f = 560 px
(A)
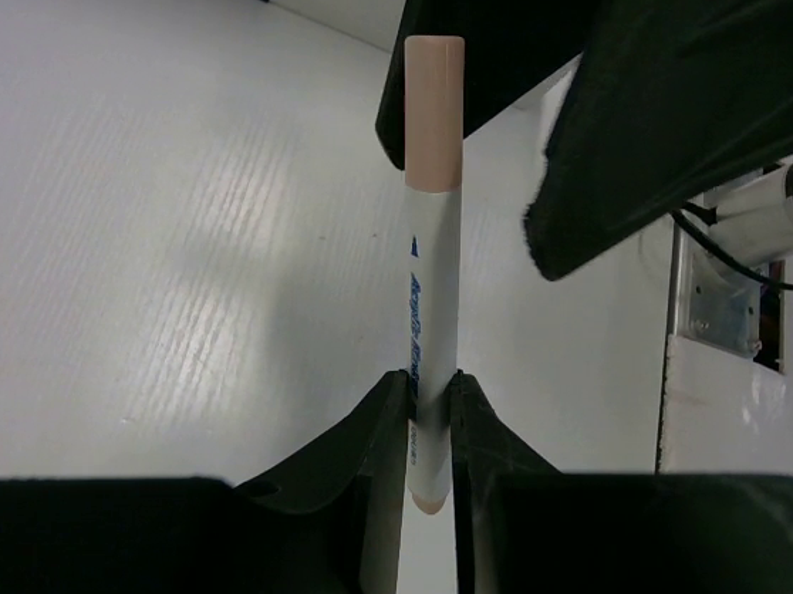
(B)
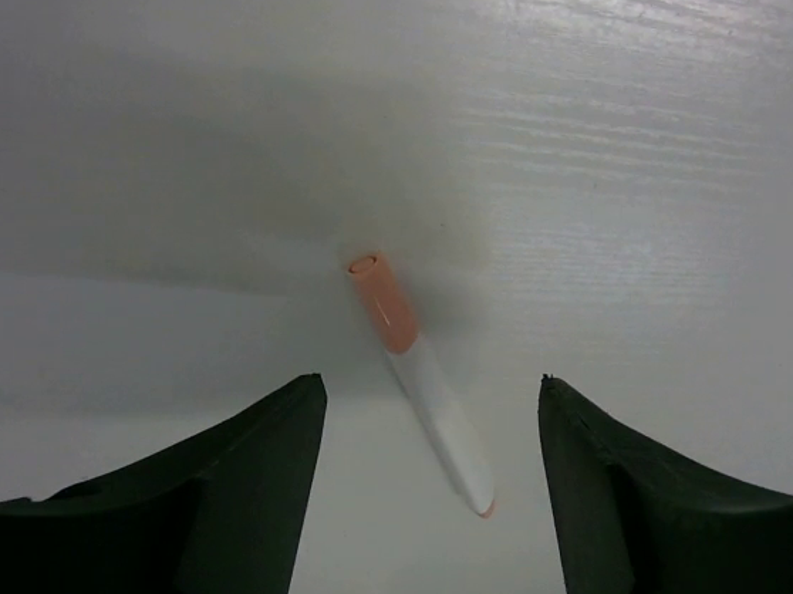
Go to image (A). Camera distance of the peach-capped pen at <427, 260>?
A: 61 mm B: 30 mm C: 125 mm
C
